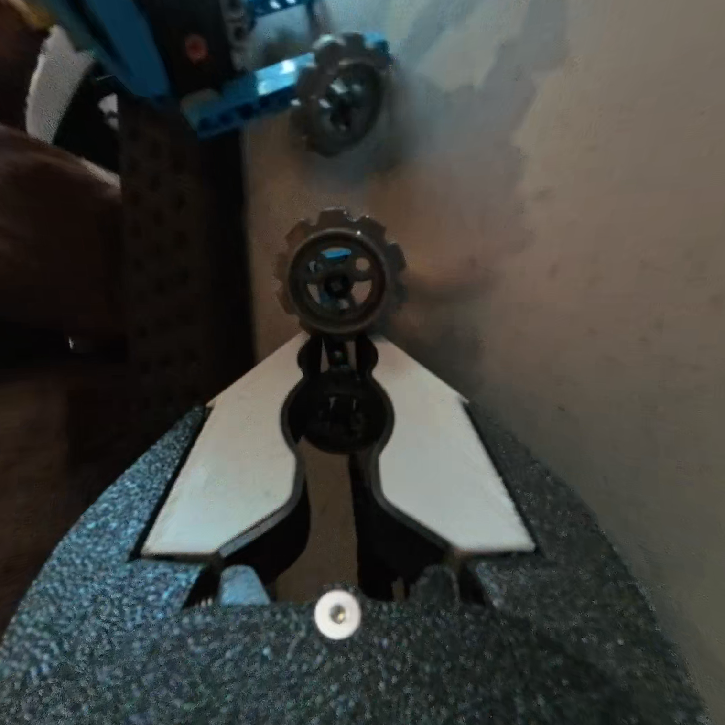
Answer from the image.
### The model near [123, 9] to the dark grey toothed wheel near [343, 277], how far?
roughly 10.7 cm

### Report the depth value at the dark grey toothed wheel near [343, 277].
roughly 12.3 cm

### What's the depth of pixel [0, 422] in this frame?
roughly 19.6 cm

